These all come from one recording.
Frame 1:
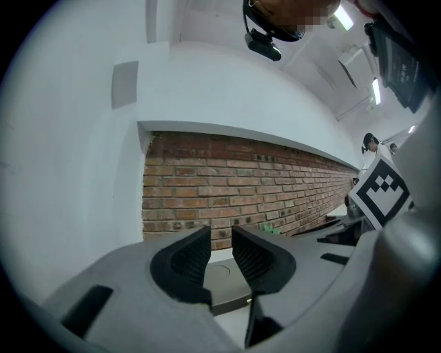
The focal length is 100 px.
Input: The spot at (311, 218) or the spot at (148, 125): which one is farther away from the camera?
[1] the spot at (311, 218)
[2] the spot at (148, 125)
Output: 1
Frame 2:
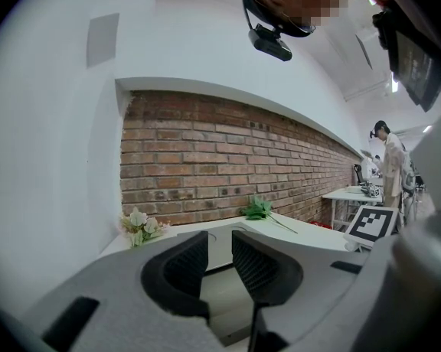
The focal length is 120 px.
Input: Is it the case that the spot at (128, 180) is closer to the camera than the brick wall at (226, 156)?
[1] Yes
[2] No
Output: 1
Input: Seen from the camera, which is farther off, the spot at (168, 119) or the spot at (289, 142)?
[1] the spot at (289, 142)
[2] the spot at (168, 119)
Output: 1
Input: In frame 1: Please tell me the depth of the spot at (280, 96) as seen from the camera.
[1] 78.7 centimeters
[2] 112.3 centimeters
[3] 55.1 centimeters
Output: 1
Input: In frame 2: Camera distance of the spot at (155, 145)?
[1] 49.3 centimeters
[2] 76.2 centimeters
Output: 1
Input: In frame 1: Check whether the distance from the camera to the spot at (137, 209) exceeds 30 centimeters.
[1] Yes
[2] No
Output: 1
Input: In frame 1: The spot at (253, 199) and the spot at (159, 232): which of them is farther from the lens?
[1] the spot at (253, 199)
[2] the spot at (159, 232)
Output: 1
